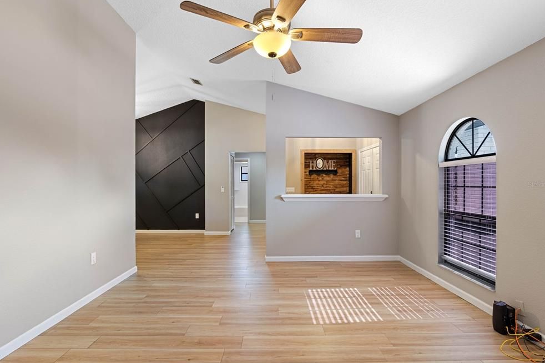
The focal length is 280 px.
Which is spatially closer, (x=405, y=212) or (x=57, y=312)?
(x=57, y=312)

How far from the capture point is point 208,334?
2124 millimetres

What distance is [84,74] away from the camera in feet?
8.94

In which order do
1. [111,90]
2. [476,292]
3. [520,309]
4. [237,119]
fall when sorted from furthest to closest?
[237,119]
[111,90]
[476,292]
[520,309]

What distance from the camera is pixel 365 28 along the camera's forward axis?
8.25ft

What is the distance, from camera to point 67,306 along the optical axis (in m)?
2.46

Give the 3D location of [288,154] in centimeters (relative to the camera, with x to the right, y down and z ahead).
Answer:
(41, -66, 684)

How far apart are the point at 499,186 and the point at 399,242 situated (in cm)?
206

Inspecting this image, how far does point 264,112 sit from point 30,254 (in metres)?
5.15

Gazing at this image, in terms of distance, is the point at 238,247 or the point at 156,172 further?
the point at 156,172

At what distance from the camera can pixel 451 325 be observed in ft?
7.38

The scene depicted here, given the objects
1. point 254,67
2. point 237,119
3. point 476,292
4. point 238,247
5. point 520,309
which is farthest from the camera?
point 237,119

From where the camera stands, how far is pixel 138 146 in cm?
699

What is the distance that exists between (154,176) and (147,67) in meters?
3.11

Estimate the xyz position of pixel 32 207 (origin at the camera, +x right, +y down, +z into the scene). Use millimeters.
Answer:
(-1823, 202, 2113)

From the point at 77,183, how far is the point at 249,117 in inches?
175

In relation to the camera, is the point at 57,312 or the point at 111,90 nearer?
the point at 57,312

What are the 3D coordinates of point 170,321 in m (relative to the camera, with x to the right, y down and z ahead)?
(-0.87, 1.20, 2.36)

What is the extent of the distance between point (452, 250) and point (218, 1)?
363 centimetres

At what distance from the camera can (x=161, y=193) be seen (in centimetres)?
691

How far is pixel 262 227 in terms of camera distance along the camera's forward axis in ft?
25.5

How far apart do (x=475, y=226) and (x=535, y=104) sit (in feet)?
4.16

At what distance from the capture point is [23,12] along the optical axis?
2.07m
